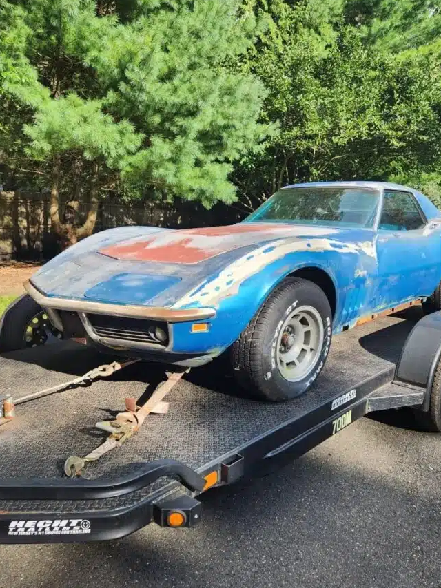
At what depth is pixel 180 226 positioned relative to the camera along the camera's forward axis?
18399 millimetres

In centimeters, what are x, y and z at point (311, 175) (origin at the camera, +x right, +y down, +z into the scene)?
(270, -354, 1462)

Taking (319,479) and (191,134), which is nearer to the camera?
(319,479)

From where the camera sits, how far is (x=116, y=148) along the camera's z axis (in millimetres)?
8083

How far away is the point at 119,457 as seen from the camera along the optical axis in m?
2.02

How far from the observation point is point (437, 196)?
1818 cm

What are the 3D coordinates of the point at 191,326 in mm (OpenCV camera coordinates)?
(-133, 152, 2272)

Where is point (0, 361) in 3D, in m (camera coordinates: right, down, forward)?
(-1.43, 0.44, 3.18)

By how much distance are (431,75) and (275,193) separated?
10.9 meters

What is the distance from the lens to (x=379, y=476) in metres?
2.92

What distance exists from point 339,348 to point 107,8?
8.16 meters

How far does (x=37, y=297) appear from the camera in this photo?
2737 millimetres

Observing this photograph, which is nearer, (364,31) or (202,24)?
(202,24)

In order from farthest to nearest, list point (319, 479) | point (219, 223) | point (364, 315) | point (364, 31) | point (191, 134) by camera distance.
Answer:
point (219, 223) > point (364, 31) > point (191, 134) > point (364, 315) > point (319, 479)

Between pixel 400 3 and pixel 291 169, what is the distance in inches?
224

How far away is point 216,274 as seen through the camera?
2403 mm

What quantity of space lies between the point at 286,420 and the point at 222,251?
0.96 metres

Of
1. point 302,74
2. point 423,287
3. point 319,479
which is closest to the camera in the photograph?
point 319,479

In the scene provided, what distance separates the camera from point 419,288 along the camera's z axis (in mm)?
4257

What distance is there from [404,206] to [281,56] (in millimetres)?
9213

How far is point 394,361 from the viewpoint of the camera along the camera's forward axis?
3474 millimetres

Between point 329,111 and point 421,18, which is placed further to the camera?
point 421,18

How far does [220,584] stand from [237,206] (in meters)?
17.4
